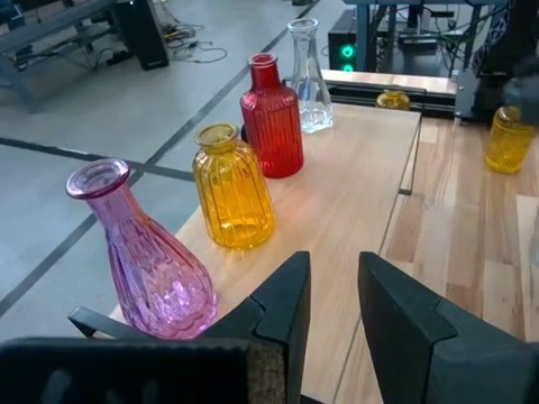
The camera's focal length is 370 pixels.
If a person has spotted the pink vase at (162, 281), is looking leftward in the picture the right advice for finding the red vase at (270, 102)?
No
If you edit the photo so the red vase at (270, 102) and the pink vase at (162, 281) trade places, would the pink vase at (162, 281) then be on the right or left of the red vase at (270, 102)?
Right
